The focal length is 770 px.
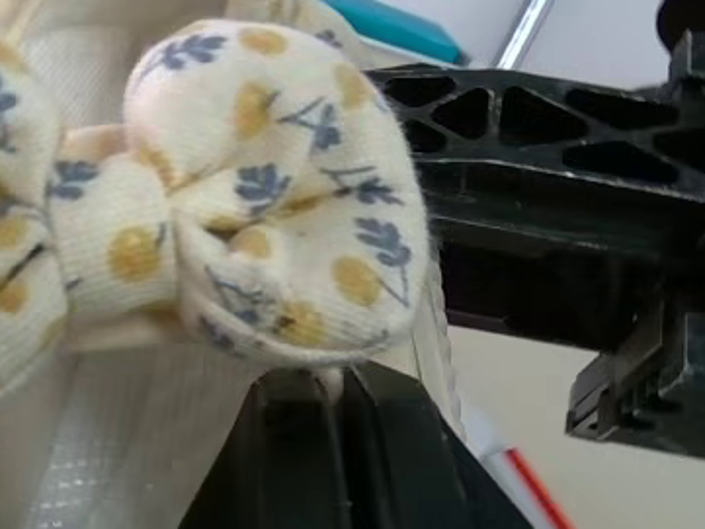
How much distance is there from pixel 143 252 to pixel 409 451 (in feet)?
0.100

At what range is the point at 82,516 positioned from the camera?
0.297ft

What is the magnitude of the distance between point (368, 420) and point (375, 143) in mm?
27

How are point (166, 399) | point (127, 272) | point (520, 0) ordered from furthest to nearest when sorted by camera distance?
point (520, 0)
point (166, 399)
point (127, 272)

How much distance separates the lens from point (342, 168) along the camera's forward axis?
0.068 m

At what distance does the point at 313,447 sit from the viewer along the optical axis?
0.072 m

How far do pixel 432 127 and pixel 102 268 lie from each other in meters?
0.057

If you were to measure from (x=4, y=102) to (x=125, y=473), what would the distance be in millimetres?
56

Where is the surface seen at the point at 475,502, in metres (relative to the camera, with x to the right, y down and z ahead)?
(0.011, 0.021, 0.067)

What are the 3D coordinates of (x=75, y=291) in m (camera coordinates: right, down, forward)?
(-0.022, 0.002, 0.059)

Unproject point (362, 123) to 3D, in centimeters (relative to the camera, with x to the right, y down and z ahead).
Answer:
(0.1, -1.2, 6.9)

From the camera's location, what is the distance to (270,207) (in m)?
0.064

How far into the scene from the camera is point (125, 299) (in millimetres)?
60

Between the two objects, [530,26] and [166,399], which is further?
[530,26]

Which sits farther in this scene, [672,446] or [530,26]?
[530,26]

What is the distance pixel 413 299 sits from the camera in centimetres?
6.6

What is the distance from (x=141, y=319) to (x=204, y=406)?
4.1cm

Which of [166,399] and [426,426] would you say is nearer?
[426,426]

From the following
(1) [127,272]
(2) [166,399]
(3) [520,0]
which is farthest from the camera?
(3) [520,0]

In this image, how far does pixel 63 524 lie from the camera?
0.089 meters

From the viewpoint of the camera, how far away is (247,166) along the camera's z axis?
0.064 metres

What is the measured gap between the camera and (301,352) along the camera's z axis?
6.2 cm
